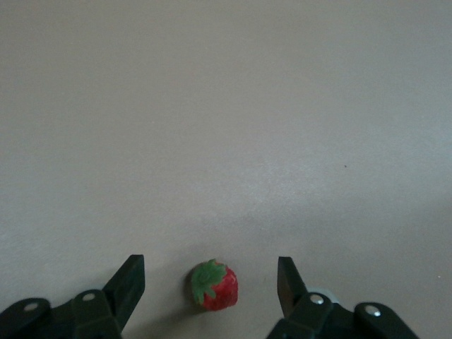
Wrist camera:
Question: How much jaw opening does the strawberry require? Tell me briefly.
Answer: The span of the strawberry from edge to edge is 30 mm.

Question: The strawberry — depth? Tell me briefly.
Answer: The distance between the lens and the strawberry is 176 mm.

